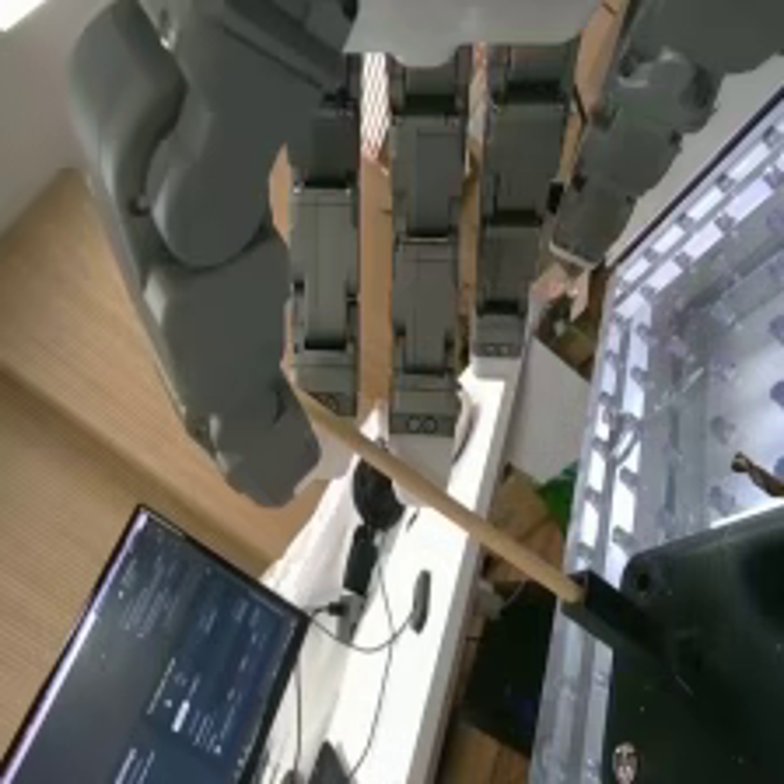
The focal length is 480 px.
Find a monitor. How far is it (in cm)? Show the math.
Pixel: (176, 666)
Opposite edges: (66, 641), (261, 744)
Apparent span = √((261 - 66)² + (744 - 641)²) = 221 px
Actual span ≈ 32.1 cm
Distance from the camera = focal length × actual span / apparent span = 480 × 32.1 / 221 = 69.7 cm
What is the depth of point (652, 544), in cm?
20.6
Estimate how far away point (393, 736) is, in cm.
51.4
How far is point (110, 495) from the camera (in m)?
2.351
